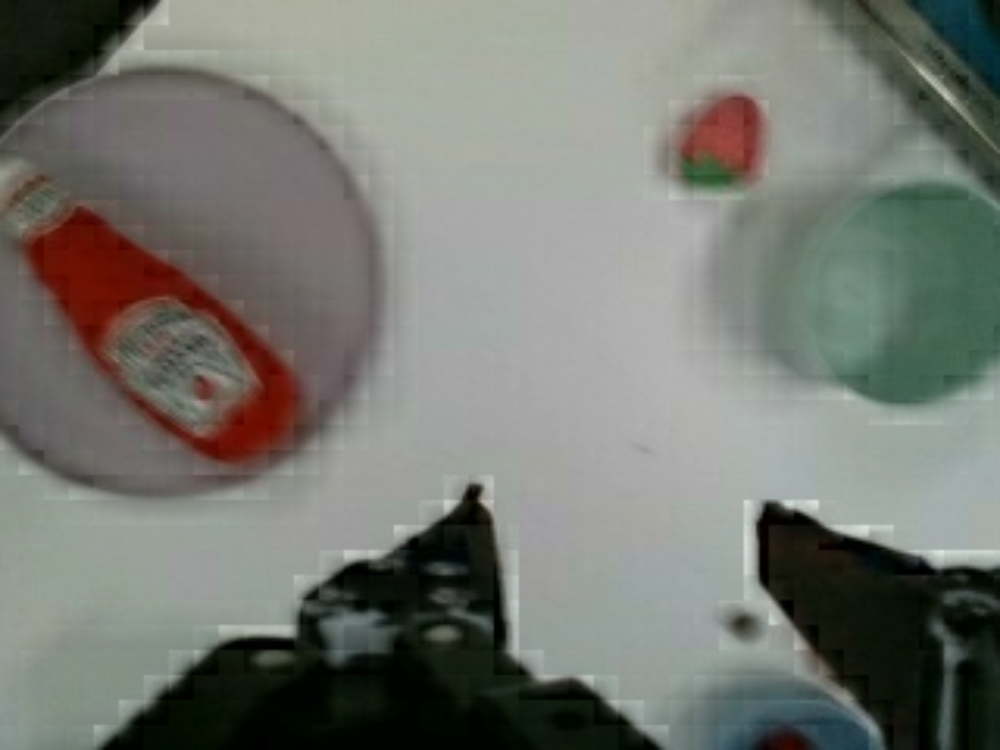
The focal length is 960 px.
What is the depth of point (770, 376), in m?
0.451
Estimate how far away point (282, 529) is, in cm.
45.0
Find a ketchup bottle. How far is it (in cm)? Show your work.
Position in the image: (170, 345)
Edge pixels: (88, 352), (167, 267)
Apparent size = sqrt((167 - 88)^2 + (352 - 267)^2) = 116 px
Actual size ≈ 5.0 cm
Depth = focal length * actual size / apparent size = 960 * 5.0 / 116 = 41.4 cm
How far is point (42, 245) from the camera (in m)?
0.420
